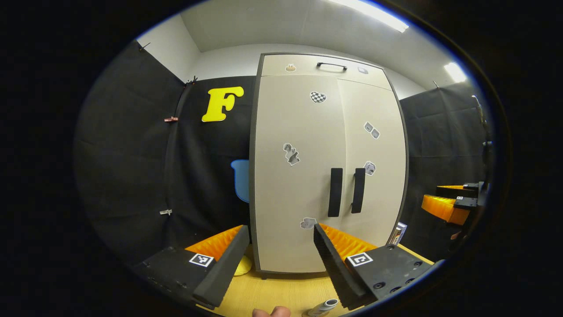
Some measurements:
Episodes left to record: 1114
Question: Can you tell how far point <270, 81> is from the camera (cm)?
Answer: 40.2

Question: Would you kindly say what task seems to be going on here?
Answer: The gripper appears to be facing the cabinet, perhaps to open its doors, though the photo alone doesn't confirm this.

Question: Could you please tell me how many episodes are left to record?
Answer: 1114 episodes

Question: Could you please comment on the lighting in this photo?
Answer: The scene is lit by bright ceiling lights, while the corners outside the round fisheye view are black.

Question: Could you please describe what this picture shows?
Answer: A fisheye view shows a gripper with black and orange jaws in front of a beige cabinet with dark handles and stickers, standing on a wooden surface with black cloth around it.

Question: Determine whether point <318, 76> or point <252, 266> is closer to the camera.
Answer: point <318, 76>

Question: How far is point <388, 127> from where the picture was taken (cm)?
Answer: 36.3

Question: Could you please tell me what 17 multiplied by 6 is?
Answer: 17 multiplied by 6 is 102.

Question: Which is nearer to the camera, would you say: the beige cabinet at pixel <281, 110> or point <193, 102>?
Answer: beige cabinet at pixel <281, 110>

